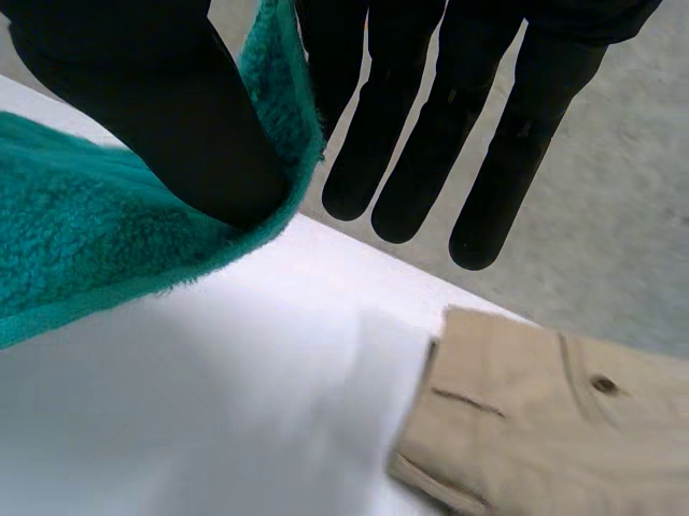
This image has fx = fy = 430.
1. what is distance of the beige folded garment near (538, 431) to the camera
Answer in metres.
0.246 metres.
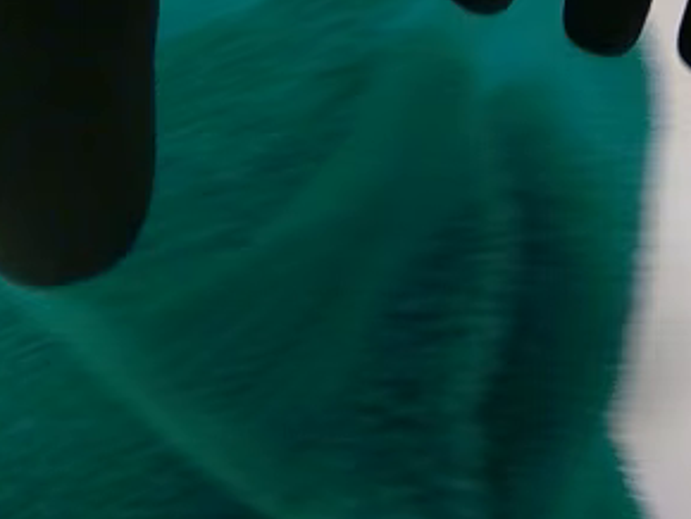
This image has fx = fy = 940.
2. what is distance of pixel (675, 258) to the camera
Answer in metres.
0.293 metres.
